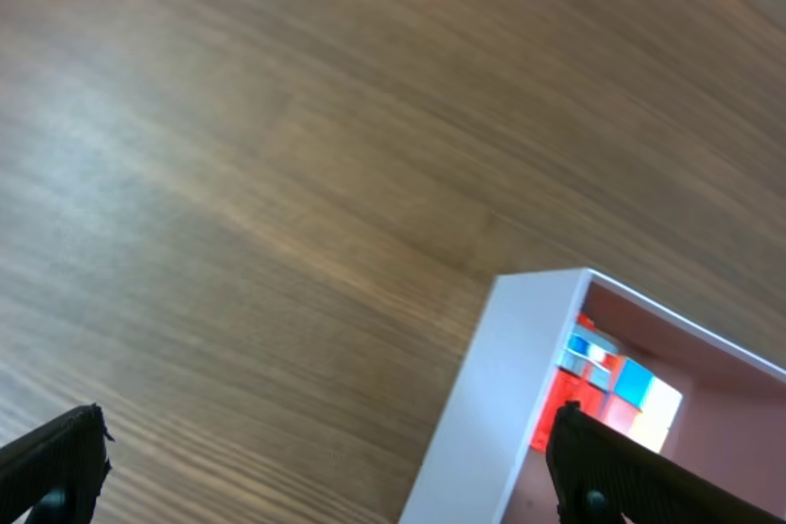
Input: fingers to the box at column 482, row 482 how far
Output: ~19.4 cm
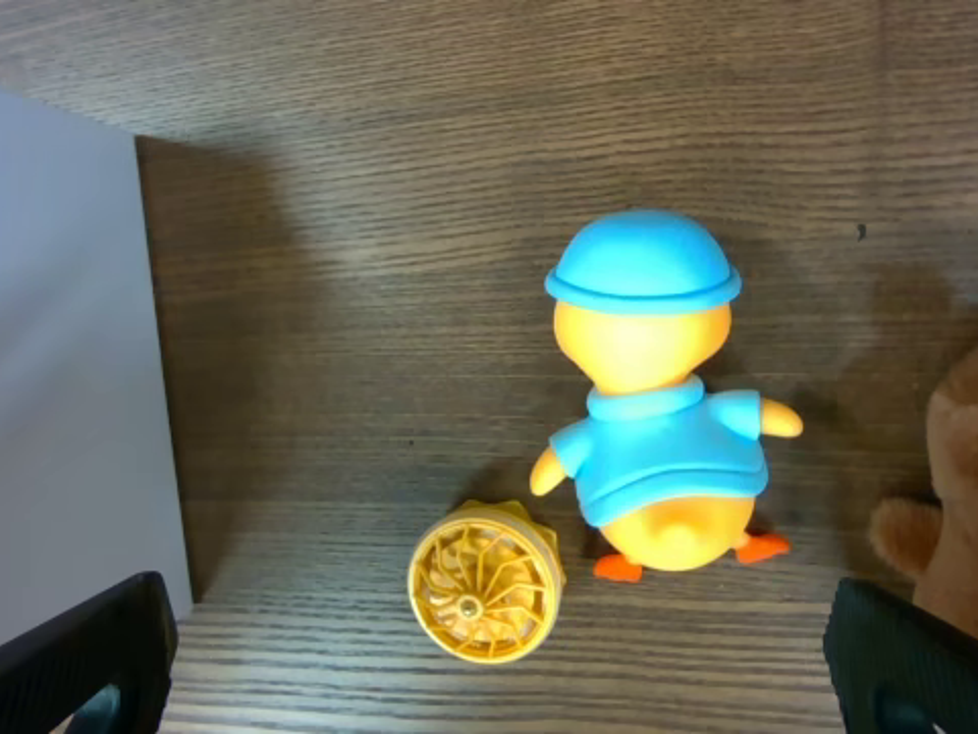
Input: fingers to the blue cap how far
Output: ~10.6 cm
